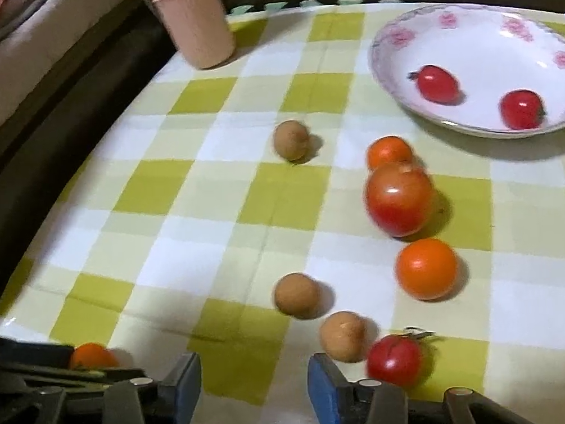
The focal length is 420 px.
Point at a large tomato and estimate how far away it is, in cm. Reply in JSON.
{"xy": [397, 190], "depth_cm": 21.9}
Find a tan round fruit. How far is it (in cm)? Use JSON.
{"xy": [344, 330], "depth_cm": 20.2}
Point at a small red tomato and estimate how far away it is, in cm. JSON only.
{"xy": [522, 109], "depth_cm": 22.2}
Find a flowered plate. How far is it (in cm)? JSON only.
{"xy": [494, 50], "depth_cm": 28.6}
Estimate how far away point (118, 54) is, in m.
0.41
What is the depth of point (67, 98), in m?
0.36
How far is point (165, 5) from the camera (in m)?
0.33
